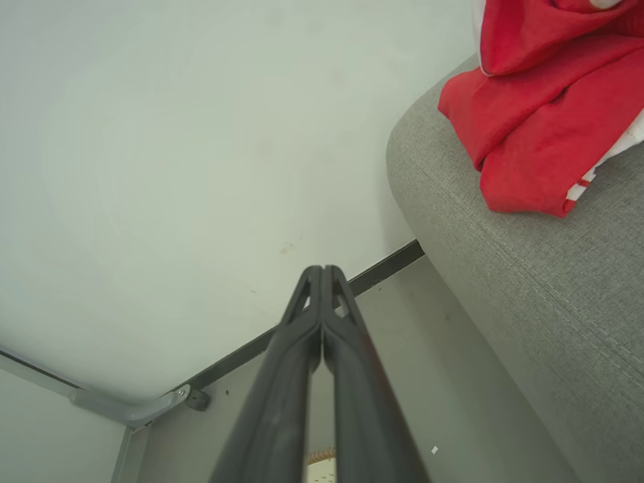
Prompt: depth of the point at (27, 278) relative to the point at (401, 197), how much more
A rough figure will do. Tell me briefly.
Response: Around 20 cm deeper.

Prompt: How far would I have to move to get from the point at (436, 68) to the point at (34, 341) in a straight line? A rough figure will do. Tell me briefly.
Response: ~96 cm

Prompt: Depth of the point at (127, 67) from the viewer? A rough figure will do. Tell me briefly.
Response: Approximately 47 cm.

